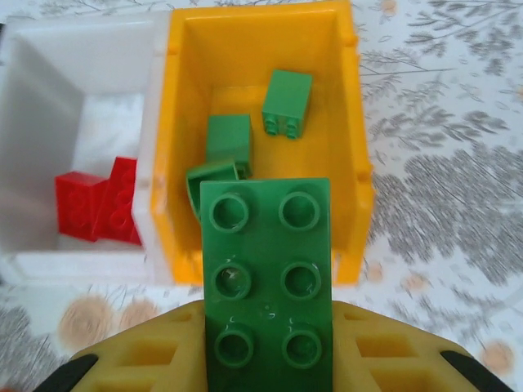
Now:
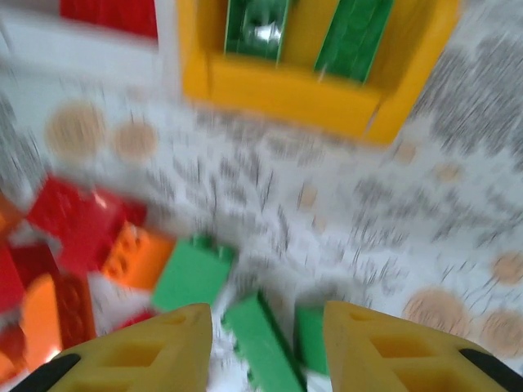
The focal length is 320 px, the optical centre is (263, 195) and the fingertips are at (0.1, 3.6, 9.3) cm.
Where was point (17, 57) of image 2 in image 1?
[28, 278]
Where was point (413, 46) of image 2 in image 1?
[349, 218]
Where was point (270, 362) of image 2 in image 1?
out of view
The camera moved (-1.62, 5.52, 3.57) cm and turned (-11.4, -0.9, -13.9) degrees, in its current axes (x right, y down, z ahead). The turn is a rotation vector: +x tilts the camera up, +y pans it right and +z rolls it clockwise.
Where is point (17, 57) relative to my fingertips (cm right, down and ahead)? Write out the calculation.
In image 1: (28, 278)
Lens distortion: small
Corrected for the turn = (28, 278) rotated by (11.4, 0.9, 13.9) degrees = (34, 156)
Shift in y = 156 − 57 = 99 px
Pixels from centre = 156 − 195 = -39 px
Depth = (focal length × move down − pixels from centre × move ahead) / shift = (320 × 5.52 − (-39) × 3.57) / 99 = (1766.4 − (-139.23)) / 99 = 1905.63 / 99 = 19.2 cm
Right of the camera ≈ -15.0 cm
Down from the camera ≈ -8.5 cm
Offset = (right, down, depth) − fingertips = (-15.0, -8.5, 19.2) − (0.1, 3.6, 9.3) = (-15.1, -12.1, 9.9) cm
Between the fingers? no
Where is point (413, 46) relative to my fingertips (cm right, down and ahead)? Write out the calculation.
In image 1: (349, 218)
Lens distortion: small
Corrected for the turn = (349, 218) rotated by (11.4, 0.9, 13.9) degrees = (354, 175)
Shift in y = 175 − 46 = 129 px
Pixels from centre = 175 − 195 = -20 px
Depth = (focal length × move down − pixels from centre × move ahead) / shift = (320 × 5.52 − (-20) × 3.57) / 129 = (1766.4 − (-71.4)) / 129 = 1837.8 / 129 = 14.2 cm
Right of the camera = (x − centre x) × depth / focal length = (413 − 263) × 14.2 / 320 = 6.7 cm
Down from the camera = (y − centre y) × depth / focal length = (46 − 195) × 14.2 / 320 = -6.6 cm
Offset = (right, down, depth) − fingertips = (6.7, -6.6, 14.2) − (0.1, 3.6, 9.3) = (6.6, -10.2, 4.9) cm
Between the fingers? no
